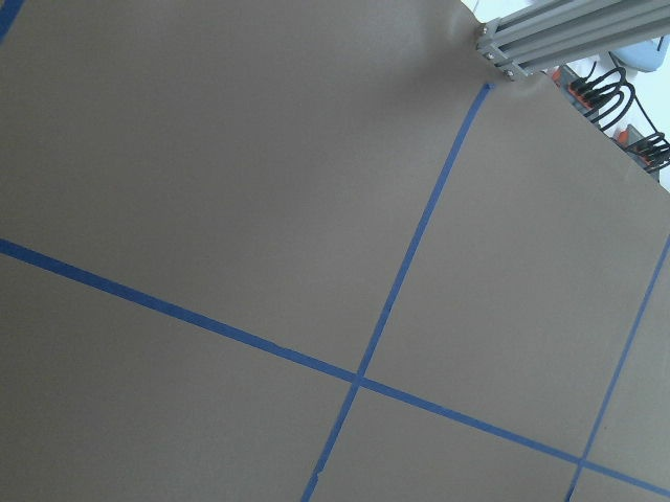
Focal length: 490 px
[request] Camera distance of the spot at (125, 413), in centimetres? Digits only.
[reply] 40.9
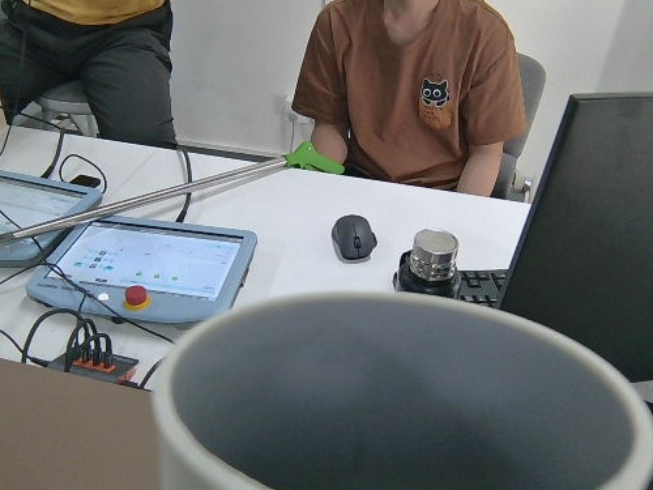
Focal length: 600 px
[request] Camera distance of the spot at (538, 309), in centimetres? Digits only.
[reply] 53.5
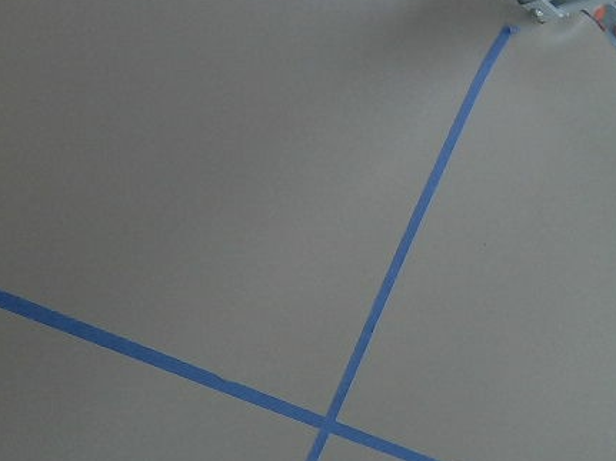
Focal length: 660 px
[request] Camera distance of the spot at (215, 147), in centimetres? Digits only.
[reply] 44.8
